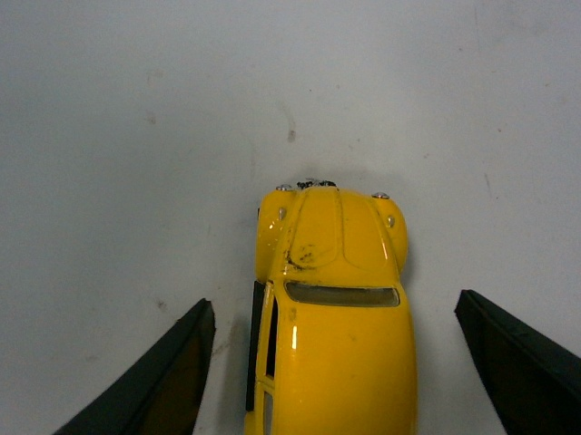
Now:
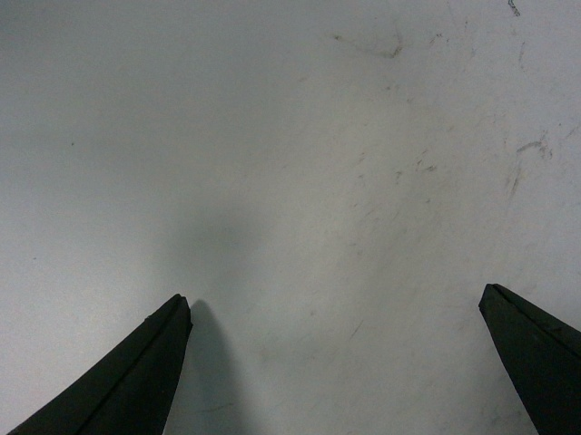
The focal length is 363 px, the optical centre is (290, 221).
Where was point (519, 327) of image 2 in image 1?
on the gripper
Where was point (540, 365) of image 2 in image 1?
on the gripper
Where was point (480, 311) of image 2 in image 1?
on the gripper
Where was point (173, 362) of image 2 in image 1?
on the gripper
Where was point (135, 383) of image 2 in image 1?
on the gripper
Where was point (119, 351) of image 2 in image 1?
on the gripper
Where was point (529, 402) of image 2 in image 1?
on the gripper
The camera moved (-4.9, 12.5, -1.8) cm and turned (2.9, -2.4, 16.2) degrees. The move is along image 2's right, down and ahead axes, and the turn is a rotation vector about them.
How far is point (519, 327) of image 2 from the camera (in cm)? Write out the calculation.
Same point in image 1: it moves with the camera, so can't triangulate
Estimated depth ≈ 8.2 cm
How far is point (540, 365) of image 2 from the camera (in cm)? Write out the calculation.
Same point in image 1: it moves with the camera, so can't triangulate
Estimated depth ≈ 7.8 cm
